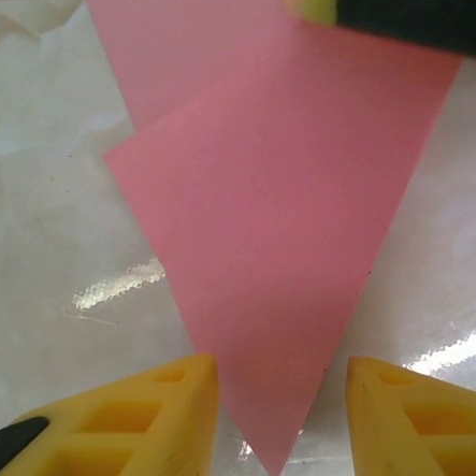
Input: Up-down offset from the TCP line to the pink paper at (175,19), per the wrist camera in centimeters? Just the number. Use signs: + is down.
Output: -7.1
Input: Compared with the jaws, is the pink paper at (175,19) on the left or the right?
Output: left
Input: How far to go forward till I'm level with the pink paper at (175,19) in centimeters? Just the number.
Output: 5.0
